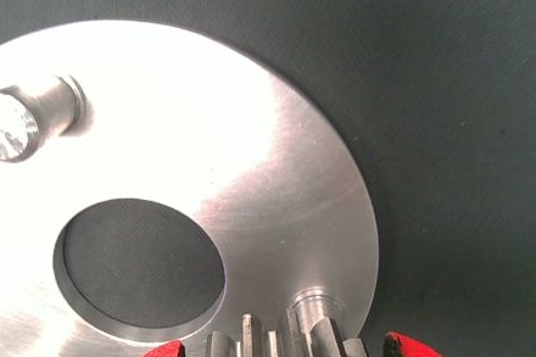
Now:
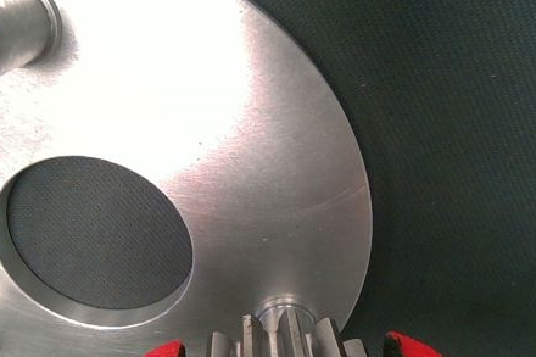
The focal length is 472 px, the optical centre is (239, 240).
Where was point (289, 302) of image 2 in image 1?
[317, 294]
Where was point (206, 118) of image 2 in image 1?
[213, 148]
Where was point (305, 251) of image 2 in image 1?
[319, 246]
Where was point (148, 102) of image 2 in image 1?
[163, 145]
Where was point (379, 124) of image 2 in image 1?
[361, 125]
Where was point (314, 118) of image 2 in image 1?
[303, 131]
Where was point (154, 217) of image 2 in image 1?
[185, 239]
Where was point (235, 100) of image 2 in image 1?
[234, 129]
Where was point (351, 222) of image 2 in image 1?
[354, 213]
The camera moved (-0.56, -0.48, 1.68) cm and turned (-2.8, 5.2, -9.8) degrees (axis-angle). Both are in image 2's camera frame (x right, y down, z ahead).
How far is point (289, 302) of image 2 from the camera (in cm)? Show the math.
Match in image 1: (317, 294)
Lens distortion: small
With the camera's turn undone = (317, 294) rotated by (2.8, -5.2, 9.8) degrees = (265, 279)
Parallax in x = 265 - 289 = -24 px
Pixels from centre = 265 - 239 = 26 px
Depth = (focal length × move right - pixels from centre × move ahead) / parallax = (472 × (-0.56) - 26 × 1.68) / (-24) = (-264.32 - 43.68) / (-24) = -308 / (-24) = 12.8 cm
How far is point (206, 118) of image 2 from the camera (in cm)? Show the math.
Match in image 1: (213, 148)
Lens distortion: small
With the camera's turn undone = (213, 148) rotated by (2.8, -5.2, 9.8) degrees = (188, 116)
Parallax in x = 188 - 206 = -18 px
Pixels from centre = 188 - 239 = -51 px
Depth = (focal length × move right - pixels from centre × move ahead) / parallax = (472 × (-0.56) - (-51) × 1.68) / (-18) = (-264.32 - (-85.68)) / (-18) = -178.64 / (-18) = 9.9 cm
